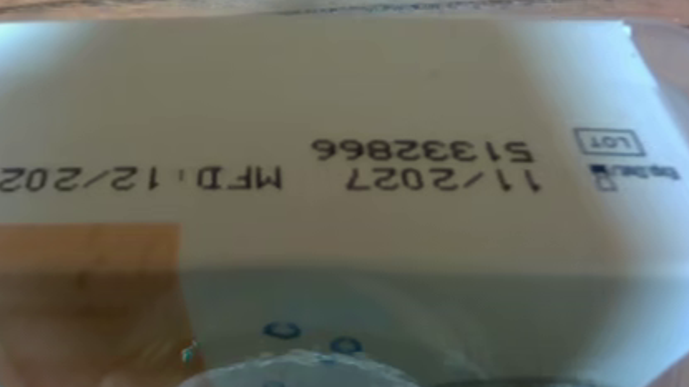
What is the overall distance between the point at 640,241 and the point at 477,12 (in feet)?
0.43

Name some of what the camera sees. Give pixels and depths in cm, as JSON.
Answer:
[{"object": "printed date", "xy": [239, 178], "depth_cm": 4.9}]

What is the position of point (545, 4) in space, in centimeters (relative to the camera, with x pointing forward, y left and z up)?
(16.5, -5.8, 5.5)

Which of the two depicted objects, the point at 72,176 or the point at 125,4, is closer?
the point at 72,176

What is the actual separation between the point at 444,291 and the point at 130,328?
0.093ft

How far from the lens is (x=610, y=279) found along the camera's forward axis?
4.7 centimetres

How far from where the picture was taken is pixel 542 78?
61mm

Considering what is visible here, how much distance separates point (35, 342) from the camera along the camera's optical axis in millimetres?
48

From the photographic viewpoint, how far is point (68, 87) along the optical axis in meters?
0.06

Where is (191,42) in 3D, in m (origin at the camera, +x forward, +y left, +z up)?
(0.061, 0.018, 0.017)

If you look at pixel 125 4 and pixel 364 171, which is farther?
pixel 125 4

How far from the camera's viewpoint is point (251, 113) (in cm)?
5.4

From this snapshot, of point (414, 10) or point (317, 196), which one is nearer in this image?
point (317, 196)

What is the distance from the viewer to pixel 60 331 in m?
0.05

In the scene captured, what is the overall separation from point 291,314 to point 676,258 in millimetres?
33

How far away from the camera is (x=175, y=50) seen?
2.35 inches

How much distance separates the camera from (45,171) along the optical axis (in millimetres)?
48

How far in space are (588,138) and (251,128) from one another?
0.03 metres
